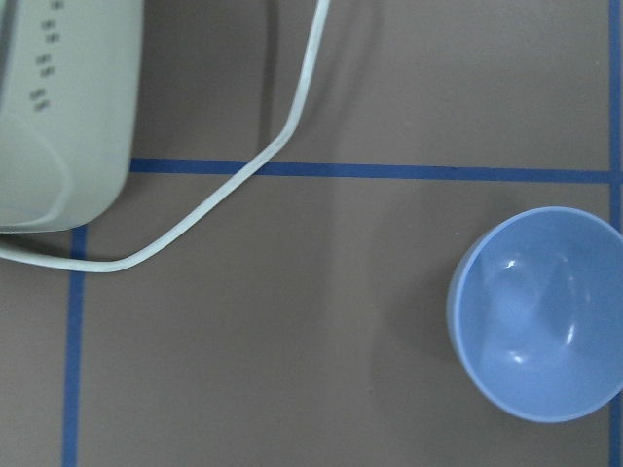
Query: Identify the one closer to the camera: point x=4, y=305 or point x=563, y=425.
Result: point x=4, y=305
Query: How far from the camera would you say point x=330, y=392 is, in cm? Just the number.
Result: 32.5
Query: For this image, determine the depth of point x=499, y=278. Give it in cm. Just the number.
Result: 33.5
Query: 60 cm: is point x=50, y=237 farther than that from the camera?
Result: no
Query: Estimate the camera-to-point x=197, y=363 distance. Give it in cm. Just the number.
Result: 31.5
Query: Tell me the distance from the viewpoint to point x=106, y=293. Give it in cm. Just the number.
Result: 30.9
